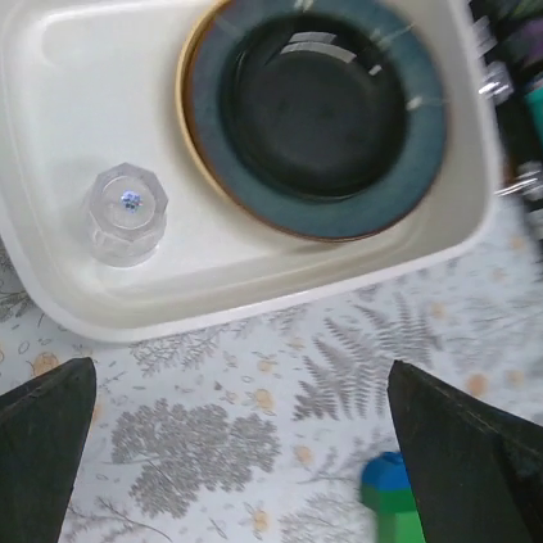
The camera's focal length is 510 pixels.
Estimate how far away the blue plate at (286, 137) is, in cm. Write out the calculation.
Real size ≈ 20.9 cm
Edges: (186, 120), (446, 120)
Apparent size = 446 - 186 = 260 px
Distance = focal length * real size / apparent size = 510 * 20.9 / 260 = 41.0 cm
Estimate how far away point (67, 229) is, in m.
0.361
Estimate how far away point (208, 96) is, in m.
0.372
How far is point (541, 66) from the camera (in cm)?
47.1
